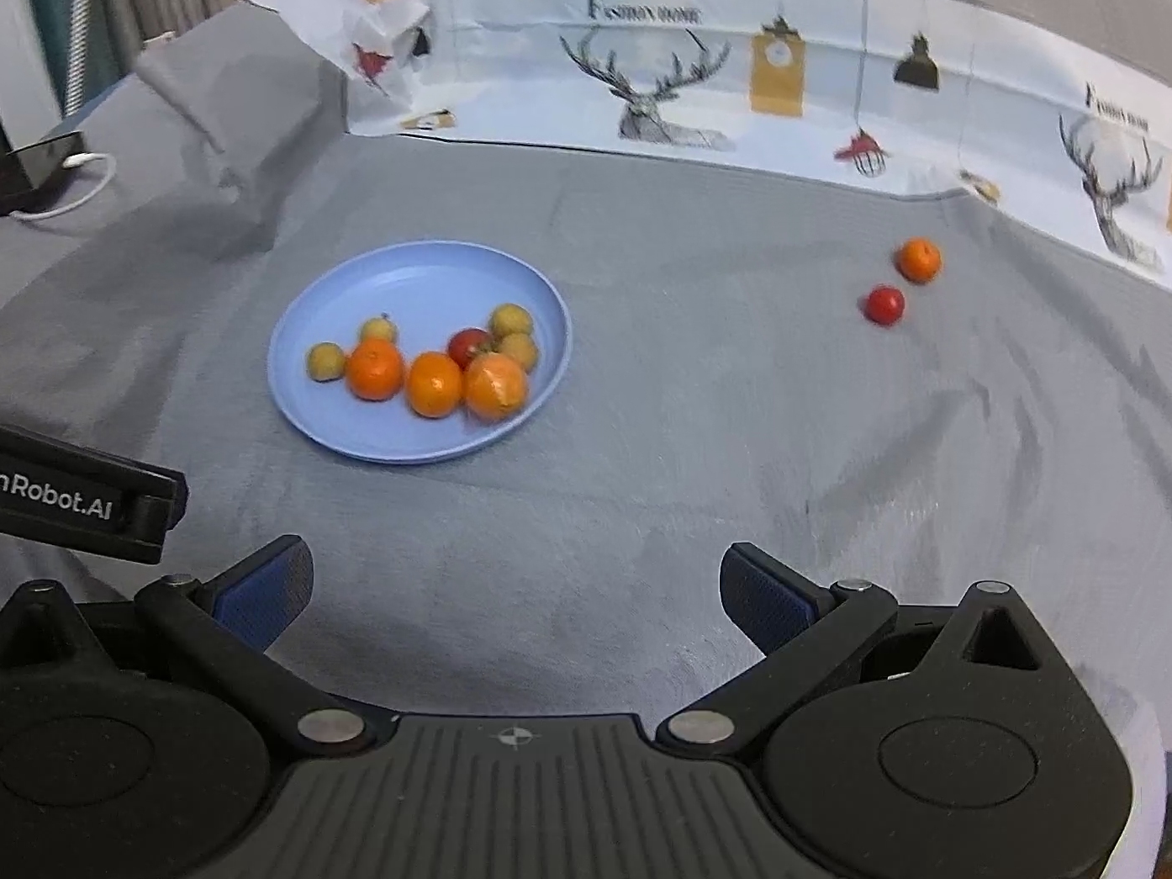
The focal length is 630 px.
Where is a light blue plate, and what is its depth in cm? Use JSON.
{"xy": [436, 288], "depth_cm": 44.7}
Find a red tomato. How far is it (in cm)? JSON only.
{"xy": [884, 304], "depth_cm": 40.8}
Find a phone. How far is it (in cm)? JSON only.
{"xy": [25, 179], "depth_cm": 31.1}
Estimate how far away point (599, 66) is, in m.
0.654
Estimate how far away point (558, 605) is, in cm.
30.1
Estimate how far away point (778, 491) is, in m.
0.332
